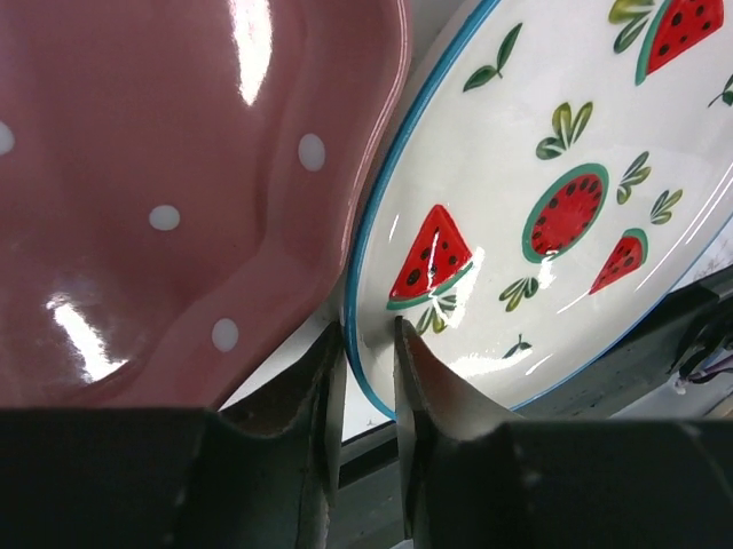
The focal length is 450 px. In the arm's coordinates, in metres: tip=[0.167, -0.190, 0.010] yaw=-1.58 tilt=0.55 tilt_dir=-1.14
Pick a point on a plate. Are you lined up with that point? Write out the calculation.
Plate: at (551, 188)
Going straight down, the gripper lands at: (367, 332)
Gap right in the image ≈ 0.067 m
Gap up in the image ≈ 0.038 m
Image right, in the arm's axes = (cos(yaw), sin(yaw)) = (cos(-1.58), sin(-1.58)) = (-0.009, -1.000)
Image up, in the arm's axes = (-sin(yaw), cos(yaw)) = (1.000, -0.009)
Move = gap right × image right + gap up × image up = 0.067 × (-0.009, -1.000) + 0.038 × (1.000, -0.009) = (0.037, -0.067) m
Target = tip + move = (0.167, -0.190) + (0.037, -0.067) = (0.204, -0.257) m
Distance to move = √(0.037² + (-0.067)²) = 0.077 m
Lined up (within 0.02 m)? 0.077 ≥ 0.02, so no
